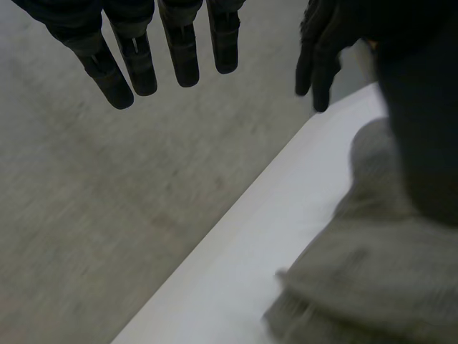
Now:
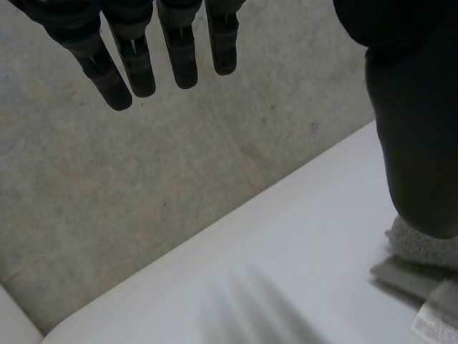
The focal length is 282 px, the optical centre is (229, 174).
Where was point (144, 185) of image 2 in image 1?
[48, 292]
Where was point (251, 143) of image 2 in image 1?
[162, 212]
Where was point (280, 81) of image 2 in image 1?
[177, 146]
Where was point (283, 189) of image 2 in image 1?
[204, 250]
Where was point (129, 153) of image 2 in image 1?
[21, 260]
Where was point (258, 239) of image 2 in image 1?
[184, 315]
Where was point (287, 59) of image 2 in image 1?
[178, 125]
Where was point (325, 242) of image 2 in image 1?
[244, 301]
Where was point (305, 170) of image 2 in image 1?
[221, 224]
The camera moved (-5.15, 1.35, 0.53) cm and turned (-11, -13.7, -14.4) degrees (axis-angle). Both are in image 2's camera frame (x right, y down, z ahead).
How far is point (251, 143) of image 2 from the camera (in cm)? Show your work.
Match in image 1: (162, 212)
Lens distortion: small
Corrected for the turn = (162, 212) rotated by (11, 13.7, 14.4) degrees = (230, 149)
Shift in x = 230 - 251 = -21 px
Pixels from centre = 230 - 229 = 1 px
Depth = (focal length · move right - pixels from centre · move ahead) / shift = (282 · (-5.15) - 1 · 0.53) / (-21) = (-1452.3 - 0.53) / (-21) = -1452.83 / (-21) = 69.2 cm
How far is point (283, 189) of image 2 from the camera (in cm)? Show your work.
Match in image 1: (204, 250)
Lens distortion: small
Corrected for the turn = (204, 250) rotated by (11, 13.7, 14.4) degrees = (260, 195)
Shift in x = 260 - 283 = -23 px
Pixels from centre = 260 - 229 = 31 px
Depth = (focal length · move right - pixels from centre · move ahead) / shift = (282 · (-5.15) - 31 · 0.53) / (-23) = (-1452.3 - 16.43) / (-23) = -1468.73 / (-23) = 63.9 cm
